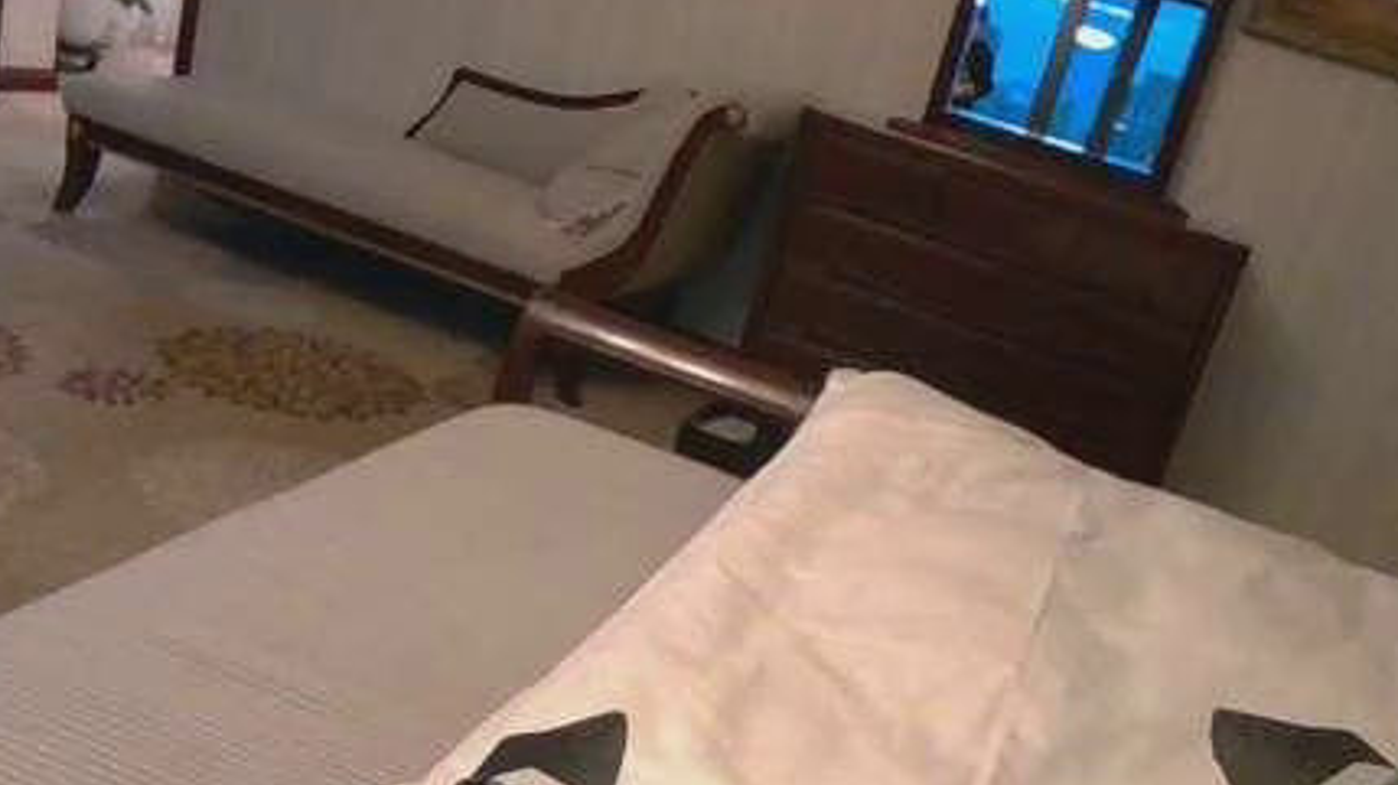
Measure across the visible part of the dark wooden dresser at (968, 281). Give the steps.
True size ~ 110.6 cm
Edge pixels: (782, 221), (1203, 359)
Size in the image = sqrt((1203 - 782)**2 + (359 - 221)**2) = 443 px
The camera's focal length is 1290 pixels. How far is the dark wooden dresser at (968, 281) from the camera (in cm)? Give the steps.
Distance from the camera = focal length * true size / size in the image = 1290 * 110.6 / 443 = 322.1 cm
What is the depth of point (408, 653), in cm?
115.1
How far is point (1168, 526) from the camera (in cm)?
157.1
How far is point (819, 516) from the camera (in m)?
1.298
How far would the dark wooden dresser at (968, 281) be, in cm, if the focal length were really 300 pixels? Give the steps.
Distance from the camera = focal length * true size / size in the image = 300 * 110.6 / 443 = 74.9 cm
